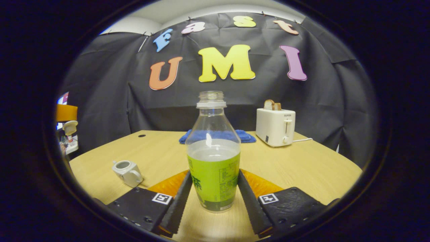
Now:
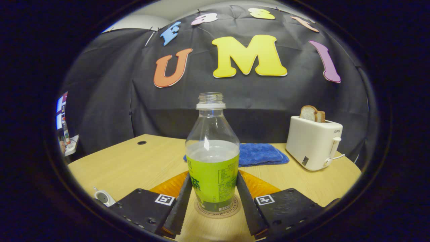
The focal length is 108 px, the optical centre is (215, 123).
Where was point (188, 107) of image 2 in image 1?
[180, 105]
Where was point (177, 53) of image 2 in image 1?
[169, 61]
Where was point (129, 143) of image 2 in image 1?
[128, 138]
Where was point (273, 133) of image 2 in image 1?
[243, 121]
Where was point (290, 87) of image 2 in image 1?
[257, 87]
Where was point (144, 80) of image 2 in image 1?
[140, 83]
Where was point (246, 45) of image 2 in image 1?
[224, 55]
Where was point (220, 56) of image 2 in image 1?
[204, 64]
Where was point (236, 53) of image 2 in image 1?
[216, 62]
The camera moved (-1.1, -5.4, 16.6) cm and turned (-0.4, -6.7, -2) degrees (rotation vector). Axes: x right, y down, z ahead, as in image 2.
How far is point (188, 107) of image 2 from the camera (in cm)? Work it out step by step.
Match in image 1: (180, 105)
Lens distortion: small
Corrected for the turn = (180, 105) rotated by (0.4, 6.7, 2) degrees = (194, 104)
Disparity in x = 194 - 188 = 6 px, too small to triangulate
Estimated depth: about 57.6 cm
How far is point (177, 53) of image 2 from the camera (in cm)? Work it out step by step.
Match in image 1: (169, 61)
Lens distortion: too large to triangulate
Estimated depth: about 59.3 cm
